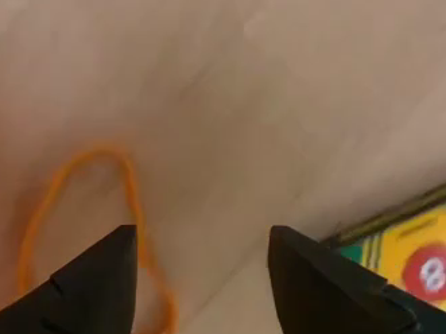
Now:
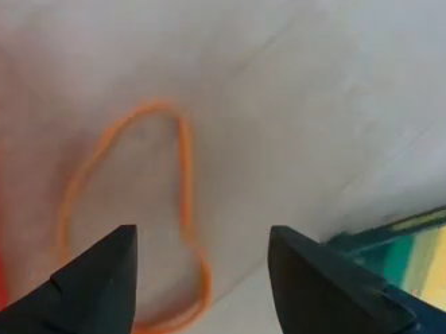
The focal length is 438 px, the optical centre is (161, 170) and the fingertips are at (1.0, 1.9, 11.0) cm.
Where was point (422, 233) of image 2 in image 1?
[367, 241]
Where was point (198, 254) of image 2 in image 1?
[159, 287]
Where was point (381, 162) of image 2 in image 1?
[324, 174]
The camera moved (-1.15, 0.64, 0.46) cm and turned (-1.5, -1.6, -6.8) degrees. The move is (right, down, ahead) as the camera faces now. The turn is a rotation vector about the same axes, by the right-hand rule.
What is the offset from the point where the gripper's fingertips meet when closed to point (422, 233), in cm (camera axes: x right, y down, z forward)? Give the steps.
In image 1: (367, 241)
Lens distortion: small
With the camera's turn undone = (367, 241) rotated by (1.5, 1.6, 6.8) degrees = (372, 255)
Parallax in x = 372 - 422 = -50 px
Pixels from centre = 372 - 161 = 211 px
Depth = (focal length × move right - pixels from centre × move ahead) / parallax = (438 × (-1.15) - 211 × 0.46) / (-50) = (-503.7 - 97.06) / (-50) = -600.76 / (-50) = 12.0 cm
Right of the camera = (x - centre x) × depth / focal length = (422 - 161) × 12.0 / 438 = 7.2 cm
Down from the camera = (y - centre y) × depth / focal length = (233 - 170) × 12.0 / 438 = 1.7 cm
Offset = (right, down, depth) - fingertips = (7.2, 1.7, 12.0) - (1.0, 1.9, 11.0) = (6.2, -0.2, 1.0) cm
Between the fingers? no
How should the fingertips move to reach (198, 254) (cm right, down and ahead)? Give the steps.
In image 1: (159, 287)
Lens distortion: small
With the camera's turn undone = (159, 287) rotated by (1.5, 1.6, 6.8) degrees = (158, 274)
Parallax in x = 158 - 198 = -40 px
Pixels from centre = 158 - 161 = -3 px
Depth = (focal length × move right - pixels from centre × move ahead) / parallax = (438 × (-1.15) - (-3) × 0.46) / (-40) = (-503.7 - (-1.38)) / (-40) = -502.32 / (-40) = 12.6 cm
Right of the camera = (x - centre x) × depth / focal length = (198 - 161) × 12.6 / 438 = 1.1 cm
Down from the camera = (y - centre y) × depth / focal length = (254 - 170) × 12.6 / 438 = 2.4 cm
Offset = (right, down, depth) - fingertips = (1.1, 2.4, 12.6) - (1.0, 1.9, 11.0) = (0.1, 0.5, 1.6) cm
Between the fingers? maybe
